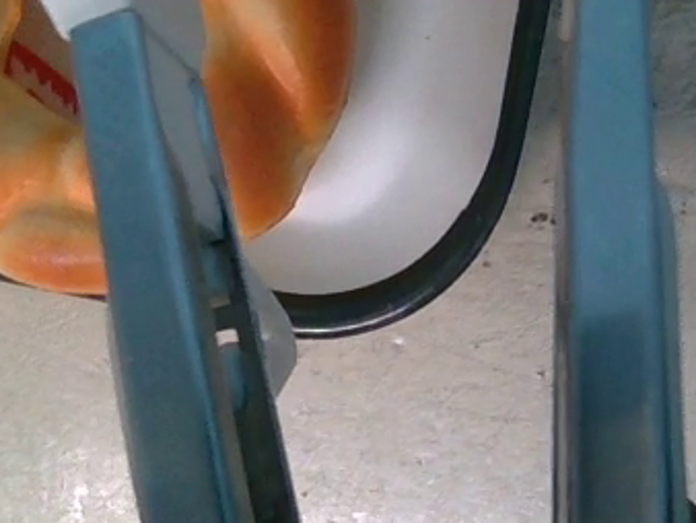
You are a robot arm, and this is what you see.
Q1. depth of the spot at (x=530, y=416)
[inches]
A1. 7.0

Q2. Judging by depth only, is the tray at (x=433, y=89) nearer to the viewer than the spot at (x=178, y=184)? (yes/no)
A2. no

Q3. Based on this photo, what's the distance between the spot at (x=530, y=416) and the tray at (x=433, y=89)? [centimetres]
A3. 7.5

